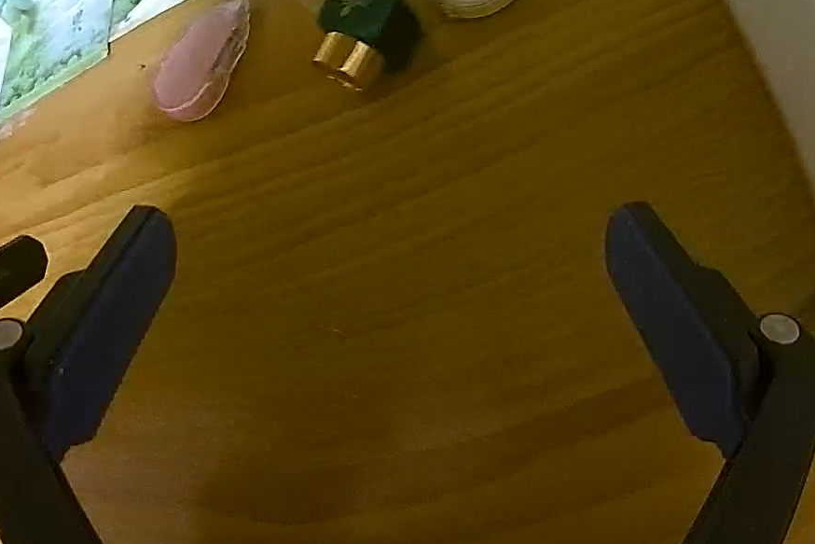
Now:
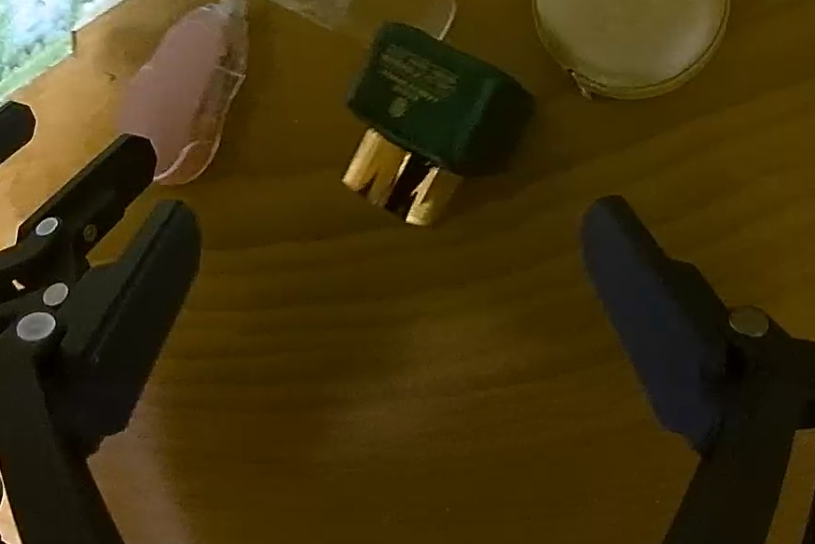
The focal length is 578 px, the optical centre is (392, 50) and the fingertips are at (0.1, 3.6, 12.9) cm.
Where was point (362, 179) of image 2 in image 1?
[327, 57]
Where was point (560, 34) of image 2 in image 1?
out of view
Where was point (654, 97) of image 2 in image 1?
[487, 16]
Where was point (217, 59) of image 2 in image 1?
[230, 32]
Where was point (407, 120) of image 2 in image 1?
[350, 17]
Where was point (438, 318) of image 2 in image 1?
[369, 163]
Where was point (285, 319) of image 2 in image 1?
[267, 190]
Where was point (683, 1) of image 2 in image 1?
out of view
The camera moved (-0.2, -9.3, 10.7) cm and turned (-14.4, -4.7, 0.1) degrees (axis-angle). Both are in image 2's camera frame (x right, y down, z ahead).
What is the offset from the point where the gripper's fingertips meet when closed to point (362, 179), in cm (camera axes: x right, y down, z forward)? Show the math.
Same point in image 1: (327, 57)
Lens distortion: small
Without the rotation = (327, 57) rotated by (14.4, 4.7, -0.1) degrees = (374, -91)
Parallax in y = -91 - 179 = -270 px
Pixels from centre = -91 - 50 = -141 px
Depth = (focal length · move down - pixels from centre · move ahead) / parallax = (578 · (-9.3) - (-141) · 10.7) / (-270) = (-5375.4 - (-1508.7)) / (-270) = -3866.7 / (-270) = 14.3 cm
Right of the camera = (x - centre x) · depth / focal length = (362 - 392) · 14.3 / 578 = -0.7 cm
Down from the camera = (y - centre y) · depth / focal length = (179 - 50) · 14.3 / 578 = 3.2 cm
From the fingertips = (right, down, depth) - fingertips = (-0.7, 3.2, 14.3) - (0.1, 3.6, 12.9) = (-0.8, -0.4, 1.4) cm
Would the fingertips close on that exact spot? maybe
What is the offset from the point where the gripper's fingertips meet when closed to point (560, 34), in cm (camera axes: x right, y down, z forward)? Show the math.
Same point in image 1: out of view, so can't triangulate
Estimated depth ≈ 14.5 cm
Right of the camera ≈ 4.4 cm
Down from the camera ≈ -0.4 cm
From the fingertips = (right, down, depth) - fingertips = (4.4, -0.4, 14.5) - (0.1, 3.6, 12.9) = (4.3, -4.0, 1.6) cm
Would the fingertips close on that exact spot? no
